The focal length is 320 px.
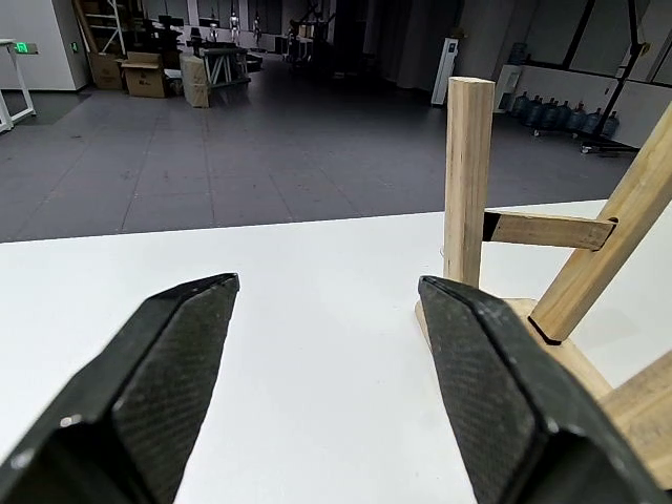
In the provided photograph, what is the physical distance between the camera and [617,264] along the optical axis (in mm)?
283

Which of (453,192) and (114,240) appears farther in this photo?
(114,240)

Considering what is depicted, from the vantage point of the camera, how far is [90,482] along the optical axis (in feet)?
0.179

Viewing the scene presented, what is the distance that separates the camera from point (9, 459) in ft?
0.157

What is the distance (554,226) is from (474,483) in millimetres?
263

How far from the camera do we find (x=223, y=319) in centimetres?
9.1

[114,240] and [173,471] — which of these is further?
[114,240]

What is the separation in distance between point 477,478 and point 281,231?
446 millimetres

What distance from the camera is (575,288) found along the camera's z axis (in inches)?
11.99

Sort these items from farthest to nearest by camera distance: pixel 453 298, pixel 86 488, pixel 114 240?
1. pixel 114 240
2. pixel 453 298
3. pixel 86 488

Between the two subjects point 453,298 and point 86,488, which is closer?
point 86,488

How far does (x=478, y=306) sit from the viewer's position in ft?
0.227

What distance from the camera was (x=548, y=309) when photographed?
0.329 m

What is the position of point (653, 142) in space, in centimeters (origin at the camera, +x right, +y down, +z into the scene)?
(24.9, -9.9, 24.6)

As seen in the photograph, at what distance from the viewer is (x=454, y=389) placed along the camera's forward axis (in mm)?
76

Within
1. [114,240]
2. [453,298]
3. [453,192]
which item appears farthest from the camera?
[114,240]

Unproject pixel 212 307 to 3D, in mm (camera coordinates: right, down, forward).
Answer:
(-32, 10, 83)

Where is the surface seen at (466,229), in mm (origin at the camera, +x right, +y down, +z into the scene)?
(98, -29, 237)

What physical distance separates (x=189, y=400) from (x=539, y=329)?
37.3 centimetres

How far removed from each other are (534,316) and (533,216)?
5.32 inches

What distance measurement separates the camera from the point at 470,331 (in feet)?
0.222

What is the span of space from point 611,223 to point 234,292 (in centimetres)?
32.0

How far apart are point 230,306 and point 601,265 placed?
0.330 meters
